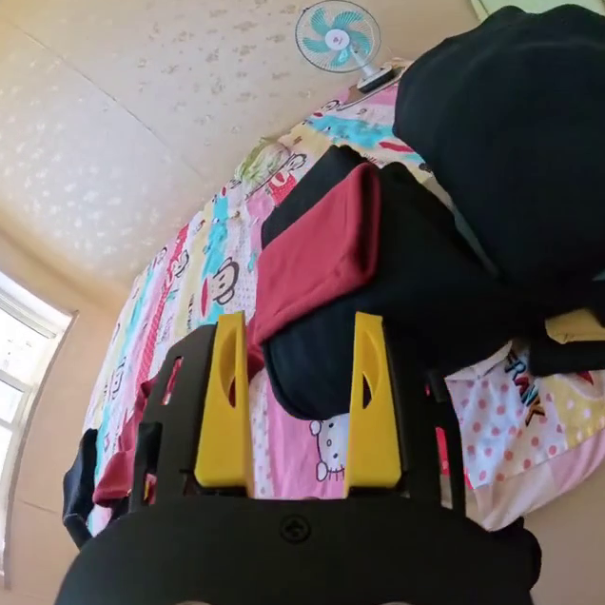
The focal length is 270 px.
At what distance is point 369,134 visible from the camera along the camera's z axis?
0.882 metres

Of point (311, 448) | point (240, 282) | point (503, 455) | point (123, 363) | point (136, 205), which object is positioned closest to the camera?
point (503, 455)

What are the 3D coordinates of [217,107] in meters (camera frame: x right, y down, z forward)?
(-0.522, -1.232, 1.393)

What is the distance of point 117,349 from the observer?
4.571 feet

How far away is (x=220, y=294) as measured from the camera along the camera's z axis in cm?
88.4

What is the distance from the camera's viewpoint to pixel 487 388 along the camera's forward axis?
28.3 cm

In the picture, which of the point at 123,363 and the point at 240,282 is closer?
the point at 240,282

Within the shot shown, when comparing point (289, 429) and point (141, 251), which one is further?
point (141, 251)

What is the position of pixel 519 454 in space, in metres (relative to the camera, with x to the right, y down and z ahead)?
(0.256, 0.169, 0.217)

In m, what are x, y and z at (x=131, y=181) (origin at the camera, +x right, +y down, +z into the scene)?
(-1.194, -0.880, 1.567)

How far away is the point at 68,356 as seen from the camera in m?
1.565

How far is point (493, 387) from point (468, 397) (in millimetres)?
35

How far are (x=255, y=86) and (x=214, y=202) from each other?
0.798 metres

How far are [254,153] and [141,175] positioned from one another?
2.831ft

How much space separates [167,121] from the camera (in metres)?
1.375

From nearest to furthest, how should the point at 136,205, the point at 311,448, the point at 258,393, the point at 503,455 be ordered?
the point at 503,455
the point at 311,448
the point at 258,393
the point at 136,205

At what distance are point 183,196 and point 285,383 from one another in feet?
6.062

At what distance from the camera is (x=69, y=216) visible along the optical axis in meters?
1.566

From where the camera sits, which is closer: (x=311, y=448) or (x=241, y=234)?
(x=311, y=448)

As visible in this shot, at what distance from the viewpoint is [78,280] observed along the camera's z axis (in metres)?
1.896

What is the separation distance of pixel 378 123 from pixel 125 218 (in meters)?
1.826

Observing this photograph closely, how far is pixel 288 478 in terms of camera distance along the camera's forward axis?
36.3cm

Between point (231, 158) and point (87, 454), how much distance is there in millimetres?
1881
